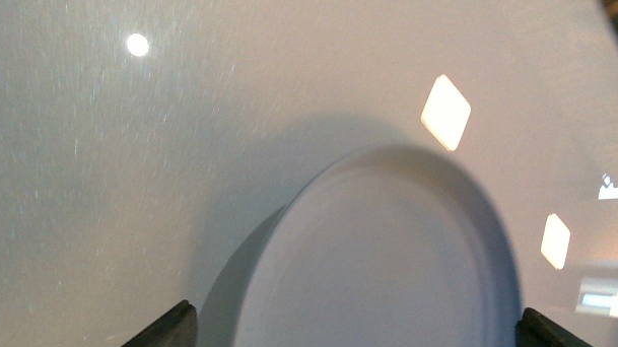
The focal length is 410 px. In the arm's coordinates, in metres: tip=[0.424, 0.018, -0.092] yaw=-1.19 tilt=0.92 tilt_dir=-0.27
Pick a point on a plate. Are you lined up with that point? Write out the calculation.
Plate: pixel (374, 319)
Spot straight below the gripper: (214, 308)
Gap right in the image ~ 0.085 m
Gap up in the image ~ -0.005 m
Image right, in the arm's axes = (cos(yaw), sin(yaw)) = (cos(-1.19), sin(-1.19)) = (0.372, -0.928)
Image up, in the arm's axes = (-sin(yaw), cos(yaw)) = (0.928, 0.372)
Move = gap right * image right + gap up * image up = 0.085 * (0.372, -0.928) + (-0.005) * (0.928, 0.372) = (0.027, -0.081) m
Goal = tip + move = (0.424, 0.018) + (0.027, -0.081) = (0.451, -0.063) m
Length of the move = sqrt(0.027**2 + (-0.081)**2) = 0.085 m
Lined up (within 0.02 m)? 0.085 >= 0.02, so no
